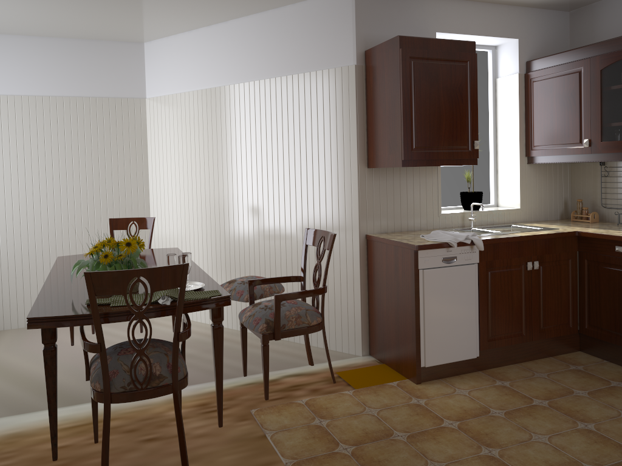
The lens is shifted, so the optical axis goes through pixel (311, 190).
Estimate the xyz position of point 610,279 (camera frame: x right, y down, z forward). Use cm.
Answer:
(184, 55, 331)

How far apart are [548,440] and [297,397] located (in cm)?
127

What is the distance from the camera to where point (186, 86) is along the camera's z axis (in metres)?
4.53

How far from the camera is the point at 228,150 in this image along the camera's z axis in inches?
168

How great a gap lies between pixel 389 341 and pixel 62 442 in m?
1.88

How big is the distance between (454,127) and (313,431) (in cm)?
192

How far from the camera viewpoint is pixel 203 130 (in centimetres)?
442

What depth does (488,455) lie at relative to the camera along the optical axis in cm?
231

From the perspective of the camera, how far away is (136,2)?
12.1 feet

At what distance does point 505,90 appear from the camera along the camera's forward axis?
418cm

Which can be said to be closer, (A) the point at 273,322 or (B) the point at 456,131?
(A) the point at 273,322

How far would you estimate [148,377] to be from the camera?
1878mm

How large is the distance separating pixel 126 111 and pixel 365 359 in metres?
2.98

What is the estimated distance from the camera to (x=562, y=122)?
3.75m

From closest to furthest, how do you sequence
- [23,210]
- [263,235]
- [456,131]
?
1. [456,131]
2. [263,235]
3. [23,210]

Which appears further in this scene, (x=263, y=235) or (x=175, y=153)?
(x=175, y=153)

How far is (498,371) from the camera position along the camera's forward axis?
10.7 feet

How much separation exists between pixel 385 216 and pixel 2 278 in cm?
322

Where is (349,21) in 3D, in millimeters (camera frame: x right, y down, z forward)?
(256, -1119, 3562)

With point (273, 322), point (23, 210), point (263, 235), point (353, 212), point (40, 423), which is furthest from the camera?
point (23, 210)

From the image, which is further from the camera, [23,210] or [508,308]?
[23,210]

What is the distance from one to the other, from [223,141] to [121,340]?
1.72m

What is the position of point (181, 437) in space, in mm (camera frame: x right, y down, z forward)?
(-459, 878, 1902)
